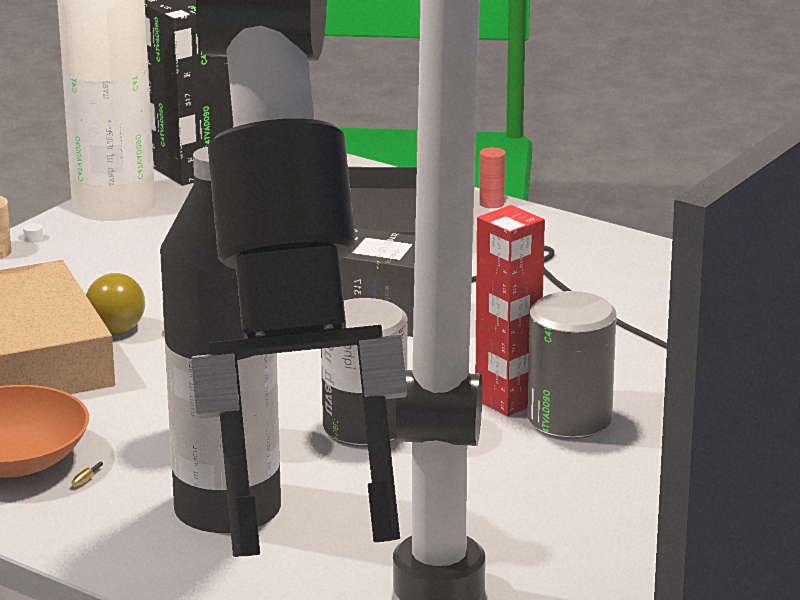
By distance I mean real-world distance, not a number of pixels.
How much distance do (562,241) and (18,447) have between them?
65.4 cm

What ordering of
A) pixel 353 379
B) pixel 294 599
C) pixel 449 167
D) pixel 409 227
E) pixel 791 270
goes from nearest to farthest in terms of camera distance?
pixel 791 270, pixel 449 167, pixel 294 599, pixel 353 379, pixel 409 227

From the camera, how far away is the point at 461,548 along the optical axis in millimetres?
1774

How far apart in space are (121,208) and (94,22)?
0.672 feet

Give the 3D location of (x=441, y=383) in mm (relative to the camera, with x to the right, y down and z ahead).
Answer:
(30, 61, 1708)

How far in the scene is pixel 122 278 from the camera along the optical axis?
218.3 centimetres

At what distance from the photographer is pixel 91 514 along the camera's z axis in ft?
6.258

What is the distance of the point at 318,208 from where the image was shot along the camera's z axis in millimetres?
1154

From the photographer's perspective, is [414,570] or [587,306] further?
[587,306]

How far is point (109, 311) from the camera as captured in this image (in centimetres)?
217.1

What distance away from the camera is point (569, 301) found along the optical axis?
2010 mm

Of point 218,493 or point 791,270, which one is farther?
point 218,493

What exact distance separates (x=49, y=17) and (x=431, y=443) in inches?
168.03

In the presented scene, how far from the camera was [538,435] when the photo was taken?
2.023 meters

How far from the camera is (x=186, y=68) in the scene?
247.0 cm

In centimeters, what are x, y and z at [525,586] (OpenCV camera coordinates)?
(9.7, 22.2, 180.8)

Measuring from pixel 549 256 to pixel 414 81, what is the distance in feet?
10.149

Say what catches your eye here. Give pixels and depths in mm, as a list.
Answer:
- ball (117, 301): 2170 mm
- box (183, 89): 2477 mm
